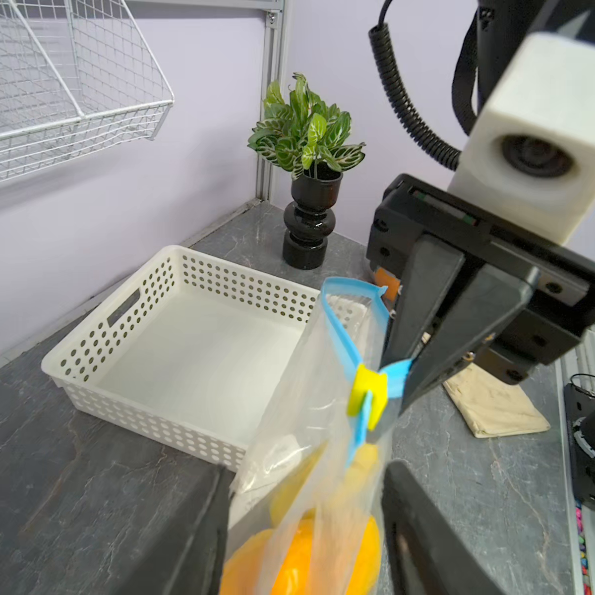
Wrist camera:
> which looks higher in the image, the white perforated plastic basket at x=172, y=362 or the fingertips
The white perforated plastic basket at x=172, y=362 is higher in the image.
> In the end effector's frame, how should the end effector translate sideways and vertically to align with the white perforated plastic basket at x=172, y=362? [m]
Go 0.183 m left and 0.211 m down.
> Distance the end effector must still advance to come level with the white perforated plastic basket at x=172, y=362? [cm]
32.3 cm more.
